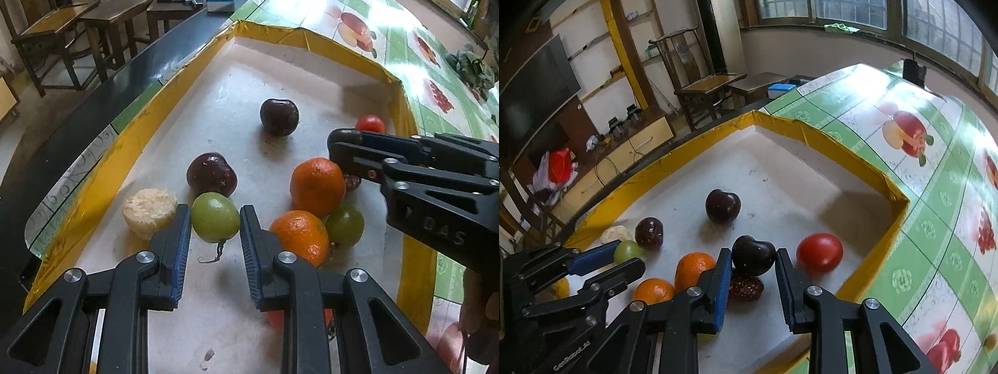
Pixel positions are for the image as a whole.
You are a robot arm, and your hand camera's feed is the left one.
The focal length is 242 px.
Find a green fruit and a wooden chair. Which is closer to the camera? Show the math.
Green fruit: pixel (216, 222), depth ≈ 11.1 cm
Wooden chair: pixel (49, 29), depth ≈ 89.4 cm
Depths: 11.1 < 89.4
Closer: green fruit
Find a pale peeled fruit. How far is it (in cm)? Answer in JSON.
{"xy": [149, 213], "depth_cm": 11.5}
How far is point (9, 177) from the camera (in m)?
0.450
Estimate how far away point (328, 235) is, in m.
0.127
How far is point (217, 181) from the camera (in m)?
0.136
